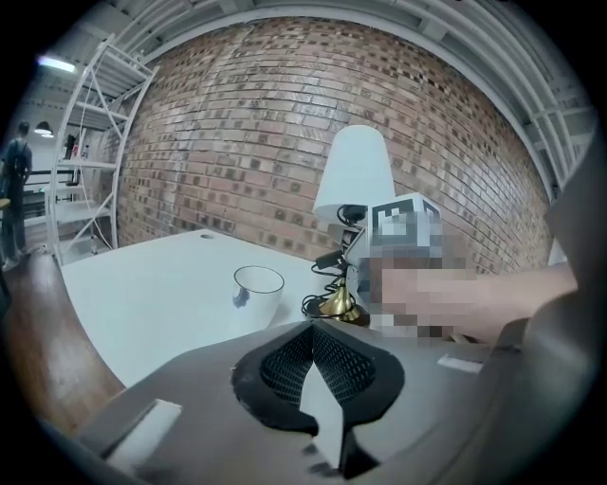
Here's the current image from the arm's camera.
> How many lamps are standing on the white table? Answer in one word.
One
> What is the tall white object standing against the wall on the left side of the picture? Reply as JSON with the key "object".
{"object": "shelving rack"}
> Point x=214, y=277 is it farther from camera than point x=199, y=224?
No
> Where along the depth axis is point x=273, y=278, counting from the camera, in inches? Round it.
Approximately 9 inches
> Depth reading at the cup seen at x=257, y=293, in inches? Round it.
Approximately 7 inches
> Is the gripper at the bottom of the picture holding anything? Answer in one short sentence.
No, the gripper isn't holding anything.
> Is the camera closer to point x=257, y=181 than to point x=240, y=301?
No
